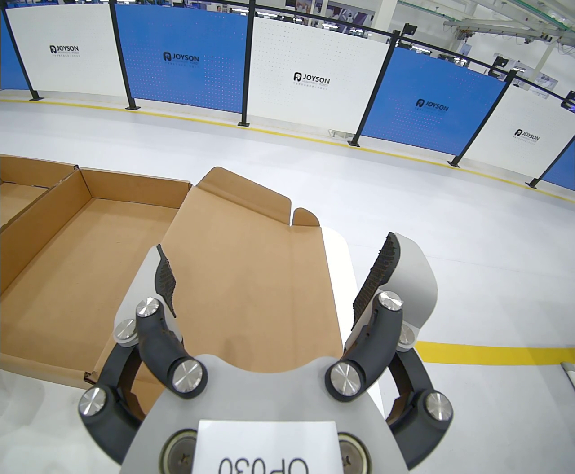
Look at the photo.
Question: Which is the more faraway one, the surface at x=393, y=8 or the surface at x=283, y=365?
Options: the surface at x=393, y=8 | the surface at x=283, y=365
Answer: the surface at x=393, y=8

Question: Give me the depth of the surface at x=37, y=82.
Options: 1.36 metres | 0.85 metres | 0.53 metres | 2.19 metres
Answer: 2.19 metres

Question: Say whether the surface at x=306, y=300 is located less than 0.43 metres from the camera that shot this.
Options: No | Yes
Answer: Yes

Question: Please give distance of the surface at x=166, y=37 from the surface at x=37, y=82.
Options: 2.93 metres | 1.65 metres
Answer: 1.65 metres

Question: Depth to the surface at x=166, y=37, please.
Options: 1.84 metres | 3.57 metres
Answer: 1.84 metres

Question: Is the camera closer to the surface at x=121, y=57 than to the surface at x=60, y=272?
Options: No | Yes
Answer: No

